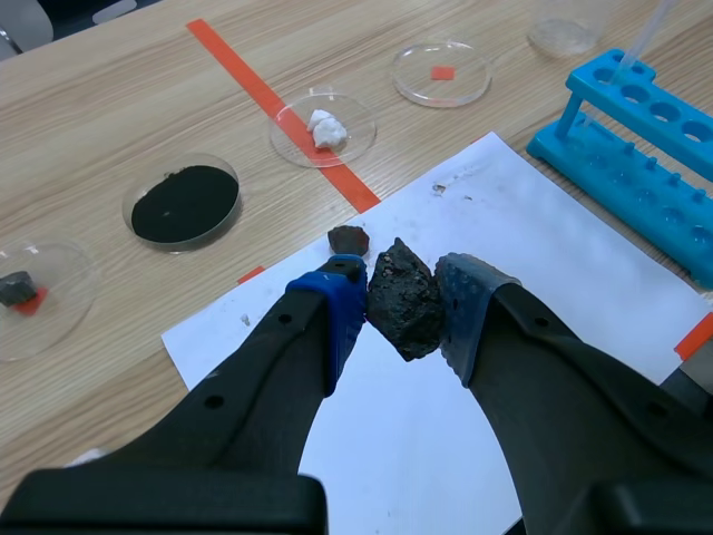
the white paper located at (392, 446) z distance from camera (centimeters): 24.6
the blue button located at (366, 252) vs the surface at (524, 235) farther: Not found
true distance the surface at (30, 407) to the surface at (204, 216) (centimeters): 16.3
